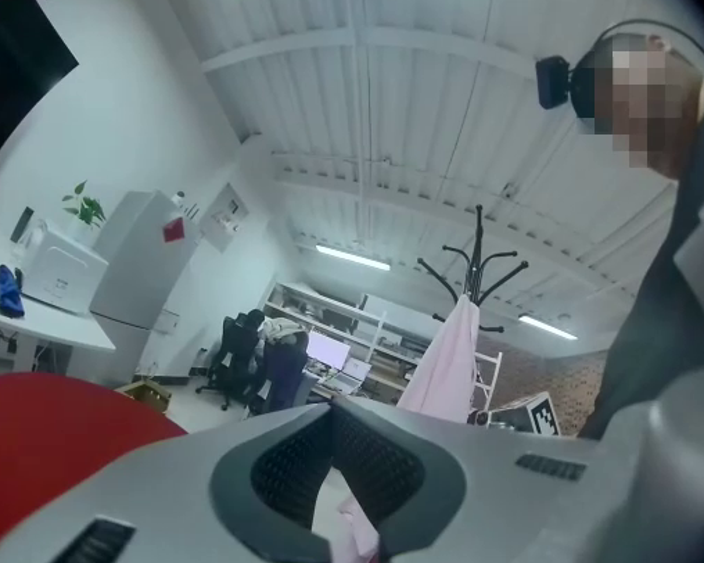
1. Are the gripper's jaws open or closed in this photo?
Slightly open, with tips close together
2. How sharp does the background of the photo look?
Somewhat soft and hazy
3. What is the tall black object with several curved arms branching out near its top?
It is a coat rack.
4. Please report the distance between the lens and the surface at (247, 233). Report lengths in feet. Return JSON.
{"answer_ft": 7.5}
